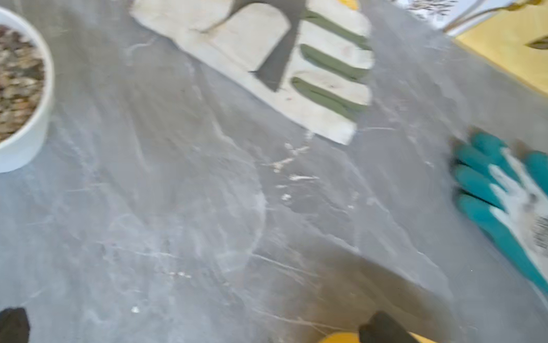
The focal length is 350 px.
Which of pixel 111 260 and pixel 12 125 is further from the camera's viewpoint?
pixel 111 260

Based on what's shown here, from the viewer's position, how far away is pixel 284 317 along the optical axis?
0.311 metres

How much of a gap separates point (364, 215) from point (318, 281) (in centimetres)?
8.0

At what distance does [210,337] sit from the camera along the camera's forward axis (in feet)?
0.913

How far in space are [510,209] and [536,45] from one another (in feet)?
0.751

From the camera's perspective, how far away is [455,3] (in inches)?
19.50

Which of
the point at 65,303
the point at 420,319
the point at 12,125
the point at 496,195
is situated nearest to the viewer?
the point at 12,125

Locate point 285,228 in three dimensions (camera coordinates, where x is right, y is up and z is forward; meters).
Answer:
(0.007, -0.047, 0.331)

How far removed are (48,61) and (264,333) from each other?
0.820 feet

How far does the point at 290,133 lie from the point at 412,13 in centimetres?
28.3

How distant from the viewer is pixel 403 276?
378mm

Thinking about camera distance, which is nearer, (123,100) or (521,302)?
(123,100)

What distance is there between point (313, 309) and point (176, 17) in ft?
0.906

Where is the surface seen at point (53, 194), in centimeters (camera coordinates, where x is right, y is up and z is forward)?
(-17.0, -1.8, 24.1)

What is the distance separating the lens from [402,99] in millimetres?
439

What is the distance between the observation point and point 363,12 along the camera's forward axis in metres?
0.448

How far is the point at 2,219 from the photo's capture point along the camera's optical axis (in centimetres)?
22.2

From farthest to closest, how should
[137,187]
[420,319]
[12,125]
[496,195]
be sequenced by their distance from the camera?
[496,195], [420,319], [137,187], [12,125]

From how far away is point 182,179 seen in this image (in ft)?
0.965

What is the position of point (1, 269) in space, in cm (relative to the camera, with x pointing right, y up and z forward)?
(-19.2, -6.7, 21.6)

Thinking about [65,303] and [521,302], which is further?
[521,302]

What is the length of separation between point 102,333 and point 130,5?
0.268 metres

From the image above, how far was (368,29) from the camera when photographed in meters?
0.407
